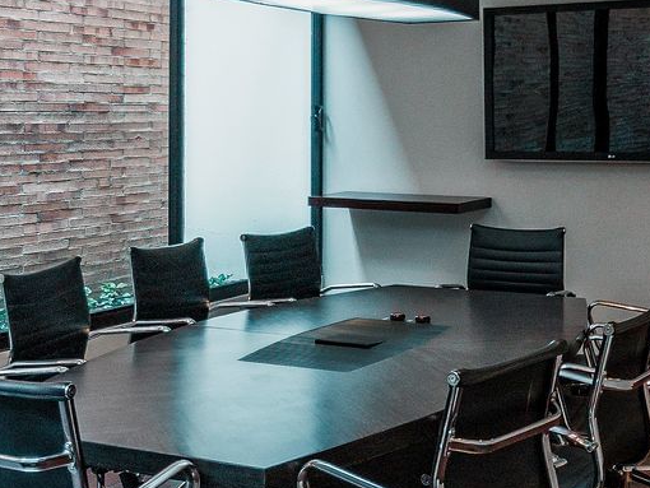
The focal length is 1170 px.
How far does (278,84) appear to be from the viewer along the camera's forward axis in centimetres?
789

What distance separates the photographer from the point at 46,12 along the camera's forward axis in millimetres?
5717

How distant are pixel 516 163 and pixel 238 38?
1.99 meters

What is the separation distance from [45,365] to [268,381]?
834 millimetres

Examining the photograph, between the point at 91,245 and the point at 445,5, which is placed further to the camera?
the point at 91,245

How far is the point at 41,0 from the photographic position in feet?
18.6

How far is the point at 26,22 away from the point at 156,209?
1.47 m

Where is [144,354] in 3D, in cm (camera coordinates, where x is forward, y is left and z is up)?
(406, 63, -39)

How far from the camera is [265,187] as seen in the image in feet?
25.6

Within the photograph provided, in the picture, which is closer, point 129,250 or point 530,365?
point 530,365

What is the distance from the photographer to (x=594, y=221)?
7491 mm

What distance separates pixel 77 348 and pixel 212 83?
2778 mm

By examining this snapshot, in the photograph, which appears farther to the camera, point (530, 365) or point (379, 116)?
point (379, 116)

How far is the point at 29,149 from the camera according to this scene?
567cm

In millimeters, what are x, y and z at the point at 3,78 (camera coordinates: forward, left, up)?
(5471, 1538, 792)

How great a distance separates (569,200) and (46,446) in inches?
214

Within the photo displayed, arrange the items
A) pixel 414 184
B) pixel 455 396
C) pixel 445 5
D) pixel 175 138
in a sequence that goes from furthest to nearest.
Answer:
1. pixel 414 184
2. pixel 175 138
3. pixel 445 5
4. pixel 455 396

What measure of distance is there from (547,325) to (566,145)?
2.93 m

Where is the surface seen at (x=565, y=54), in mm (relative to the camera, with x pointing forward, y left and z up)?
(7378, -1497, 1190)

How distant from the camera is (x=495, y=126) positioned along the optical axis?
25.2ft

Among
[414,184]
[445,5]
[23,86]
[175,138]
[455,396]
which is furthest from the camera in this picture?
[414,184]

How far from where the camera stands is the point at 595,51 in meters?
7.28

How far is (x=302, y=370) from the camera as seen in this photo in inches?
151
